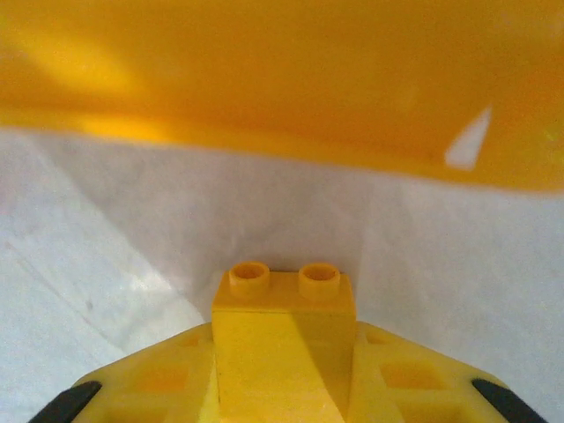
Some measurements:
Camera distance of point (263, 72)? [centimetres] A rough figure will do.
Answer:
7 centimetres
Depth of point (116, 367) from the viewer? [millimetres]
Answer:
69 millimetres
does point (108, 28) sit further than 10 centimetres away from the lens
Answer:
No
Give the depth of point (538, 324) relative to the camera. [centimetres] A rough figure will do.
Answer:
9 centimetres
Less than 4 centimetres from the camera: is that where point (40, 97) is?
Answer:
No
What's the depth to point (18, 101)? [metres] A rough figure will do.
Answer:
0.08 metres
